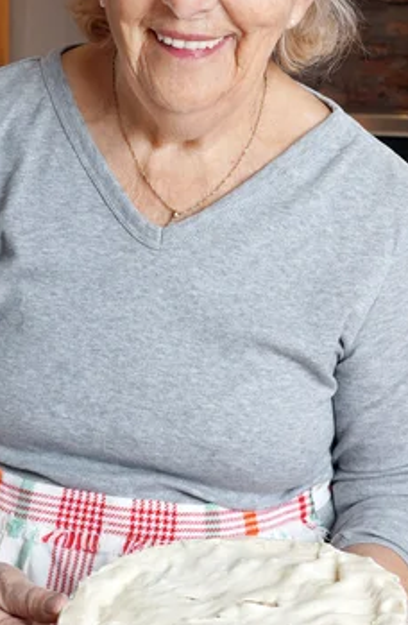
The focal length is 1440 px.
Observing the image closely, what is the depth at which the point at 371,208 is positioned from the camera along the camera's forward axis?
1342 mm

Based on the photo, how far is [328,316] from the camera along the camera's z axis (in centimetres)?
132

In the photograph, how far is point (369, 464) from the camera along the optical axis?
4.52 ft

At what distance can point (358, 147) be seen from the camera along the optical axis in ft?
4.53

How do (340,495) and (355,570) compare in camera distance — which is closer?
(355,570)

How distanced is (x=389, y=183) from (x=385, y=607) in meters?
0.43

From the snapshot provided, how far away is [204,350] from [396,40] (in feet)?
6.00

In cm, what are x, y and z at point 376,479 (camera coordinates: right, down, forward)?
(16, 16, 138)

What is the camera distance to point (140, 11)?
4.15ft

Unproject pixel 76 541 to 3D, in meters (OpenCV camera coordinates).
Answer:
(-0.12, 0.21, 1.32)

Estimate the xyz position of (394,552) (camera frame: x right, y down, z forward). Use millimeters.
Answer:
(169, 213, 1296)

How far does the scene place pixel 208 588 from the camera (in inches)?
45.1

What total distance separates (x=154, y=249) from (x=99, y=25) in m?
0.28

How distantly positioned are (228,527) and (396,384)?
0.21m

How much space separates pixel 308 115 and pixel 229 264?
194 mm

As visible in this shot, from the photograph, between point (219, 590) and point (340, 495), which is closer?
point (219, 590)

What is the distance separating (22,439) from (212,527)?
0.63 feet

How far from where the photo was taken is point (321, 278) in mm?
1324

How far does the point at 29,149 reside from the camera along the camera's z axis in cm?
135

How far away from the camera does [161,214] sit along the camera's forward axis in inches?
53.5
